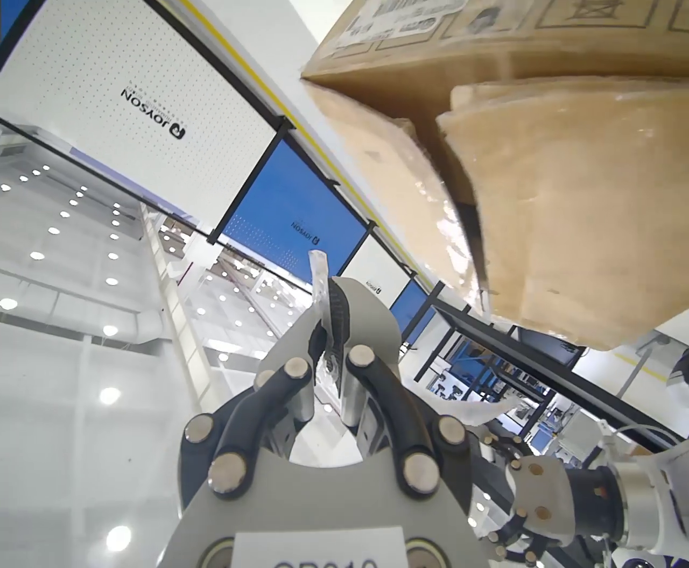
- If I'm looking through this camera, how far away is point <127, 547>? Round it. Don't use digits.
- two hundred ninety-two centimetres
- Does the gap between the lens and point <249, 15> exceed 300 centimetres?
- no
- For this image, determine the depth of point <144, 30>. Round it. Don't use digits.
- one hundred thirty-four centimetres
- Could you estimate how far point <94, 457> is from the camera? Round it. Don't use digits.
- three hundred fifty centimetres
- Of the two, point <211, 454> and point <136, 537>, which one is farther back?
- point <136, 537>
